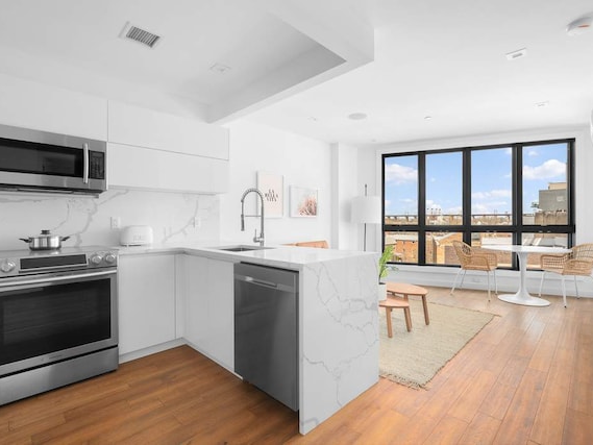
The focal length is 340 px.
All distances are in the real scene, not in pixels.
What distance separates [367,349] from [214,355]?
1169mm

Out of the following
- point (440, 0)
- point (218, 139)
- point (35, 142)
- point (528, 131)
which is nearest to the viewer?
point (440, 0)

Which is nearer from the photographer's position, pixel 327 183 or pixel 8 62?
pixel 8 62

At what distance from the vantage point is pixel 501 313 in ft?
13.1

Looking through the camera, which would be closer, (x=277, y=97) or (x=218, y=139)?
(x=277, y=97)

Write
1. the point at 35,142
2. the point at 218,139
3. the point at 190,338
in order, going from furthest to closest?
1. the point at 218,139
2. the point at 190,338
3. the point at 35,142

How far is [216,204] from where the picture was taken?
12.9ft

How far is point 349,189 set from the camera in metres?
6.14

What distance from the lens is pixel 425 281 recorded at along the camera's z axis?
19.2 feet

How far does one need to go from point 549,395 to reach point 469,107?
3169 mm

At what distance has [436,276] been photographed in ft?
19.0

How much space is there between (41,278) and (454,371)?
9.59ft

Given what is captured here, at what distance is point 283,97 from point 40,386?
9.09ft

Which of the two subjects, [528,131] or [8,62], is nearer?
[8,62]

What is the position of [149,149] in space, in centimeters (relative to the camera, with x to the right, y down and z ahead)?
(-132, -65, 303)

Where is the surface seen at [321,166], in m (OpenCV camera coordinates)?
(0.42, -0.95, 5.68)

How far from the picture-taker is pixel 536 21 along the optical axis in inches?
89.2

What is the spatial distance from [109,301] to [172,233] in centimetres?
114

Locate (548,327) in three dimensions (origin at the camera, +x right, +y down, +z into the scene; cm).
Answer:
(260, 108, 345)

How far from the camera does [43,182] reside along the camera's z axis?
2.46 m

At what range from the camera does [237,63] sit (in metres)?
2.81

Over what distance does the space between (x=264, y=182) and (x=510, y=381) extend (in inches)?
135

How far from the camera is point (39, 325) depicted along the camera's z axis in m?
2.20
